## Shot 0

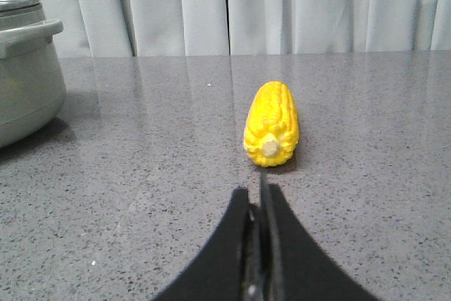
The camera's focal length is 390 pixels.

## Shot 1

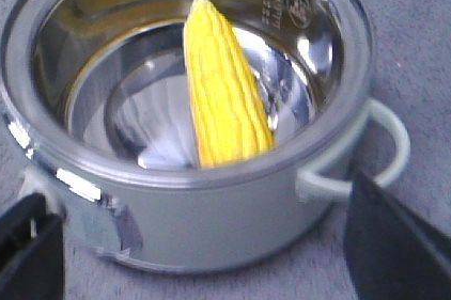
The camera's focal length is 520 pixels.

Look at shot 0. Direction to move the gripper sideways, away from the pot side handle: right.
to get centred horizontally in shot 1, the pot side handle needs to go left.
